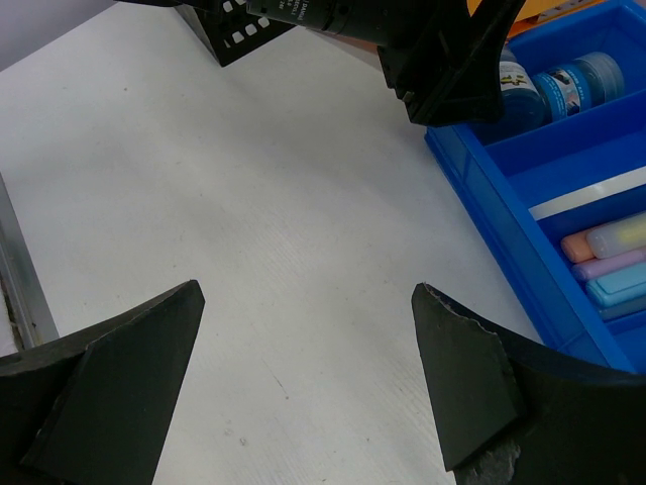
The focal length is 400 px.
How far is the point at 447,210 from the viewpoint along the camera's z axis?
0.379 meters

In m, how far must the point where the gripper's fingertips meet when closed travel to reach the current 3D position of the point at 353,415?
0.198

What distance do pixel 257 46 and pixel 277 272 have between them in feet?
1.192

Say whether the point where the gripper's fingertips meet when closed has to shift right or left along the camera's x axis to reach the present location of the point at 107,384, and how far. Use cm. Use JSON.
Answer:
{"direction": "left", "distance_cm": 4.1}

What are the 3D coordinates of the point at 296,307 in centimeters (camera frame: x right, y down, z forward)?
(-2.5, 5.4, 36.2)

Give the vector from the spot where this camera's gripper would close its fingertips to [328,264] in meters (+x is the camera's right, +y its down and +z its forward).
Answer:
(0.011, -0.002, 0.227)

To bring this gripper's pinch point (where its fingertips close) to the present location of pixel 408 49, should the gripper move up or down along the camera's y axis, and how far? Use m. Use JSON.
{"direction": "up", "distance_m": 0.149}

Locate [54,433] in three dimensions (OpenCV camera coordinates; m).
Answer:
(-0.048, 0.033, 0.069)

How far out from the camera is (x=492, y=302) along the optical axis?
329 millimetres

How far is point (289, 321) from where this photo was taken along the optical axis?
14.04 inches

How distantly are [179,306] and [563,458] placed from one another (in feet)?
0.359

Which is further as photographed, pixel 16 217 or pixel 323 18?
pixel 16 217

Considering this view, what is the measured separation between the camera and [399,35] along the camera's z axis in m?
0.255

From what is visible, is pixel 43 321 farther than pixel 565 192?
Yes

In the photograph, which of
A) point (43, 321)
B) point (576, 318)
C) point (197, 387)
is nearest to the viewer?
point (576, 318)

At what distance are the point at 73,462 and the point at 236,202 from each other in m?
0.374

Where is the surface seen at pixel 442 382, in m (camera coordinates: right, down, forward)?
(0.035, 0.039, 0.116)

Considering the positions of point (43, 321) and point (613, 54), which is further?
point (43, 321)

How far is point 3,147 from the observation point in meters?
0.573

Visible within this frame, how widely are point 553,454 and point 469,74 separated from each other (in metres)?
0.255

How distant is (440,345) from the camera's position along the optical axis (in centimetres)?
11.8

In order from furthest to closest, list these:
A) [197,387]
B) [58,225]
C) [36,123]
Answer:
[36,123] → [58,225] → [197,387]

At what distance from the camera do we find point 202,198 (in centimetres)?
44.7

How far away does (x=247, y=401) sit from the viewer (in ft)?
1.081

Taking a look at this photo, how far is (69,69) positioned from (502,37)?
683mm

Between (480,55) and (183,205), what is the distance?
1.101 feet

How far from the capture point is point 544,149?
0.354m
